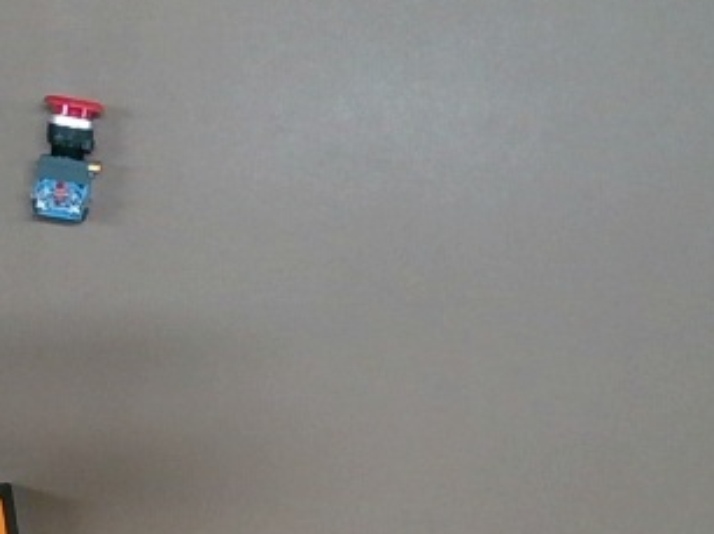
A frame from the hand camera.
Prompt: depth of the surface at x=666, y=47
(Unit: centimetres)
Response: 63.5

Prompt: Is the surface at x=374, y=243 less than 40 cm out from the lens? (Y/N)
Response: N

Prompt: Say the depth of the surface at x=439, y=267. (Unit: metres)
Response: 0.626

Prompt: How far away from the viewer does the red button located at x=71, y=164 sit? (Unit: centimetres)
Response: 55.9

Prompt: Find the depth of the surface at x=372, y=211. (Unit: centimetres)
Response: 61.6

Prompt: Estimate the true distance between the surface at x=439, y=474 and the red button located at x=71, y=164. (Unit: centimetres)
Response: 32.8

